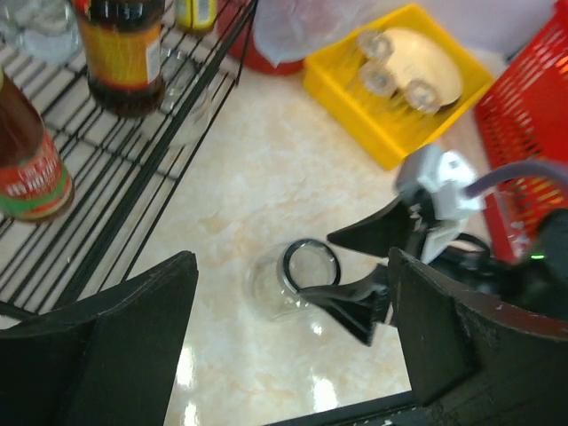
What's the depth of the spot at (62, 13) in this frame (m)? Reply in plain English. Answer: The depth is 0.311 meters.
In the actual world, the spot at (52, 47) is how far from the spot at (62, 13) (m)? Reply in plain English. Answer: They're about 0.031 meters apart.
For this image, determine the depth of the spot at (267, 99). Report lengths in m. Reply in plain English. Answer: Around 0.581 meters.
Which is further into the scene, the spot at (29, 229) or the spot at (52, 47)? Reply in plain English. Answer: The spot at (29, 229) lies farther out.
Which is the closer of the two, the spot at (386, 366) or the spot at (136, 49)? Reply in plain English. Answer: The spot at (136, 49) is closer to the camera.
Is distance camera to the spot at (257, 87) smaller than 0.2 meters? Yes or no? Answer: No
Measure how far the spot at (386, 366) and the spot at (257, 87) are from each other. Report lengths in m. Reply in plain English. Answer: Approximately 0.472 meters.
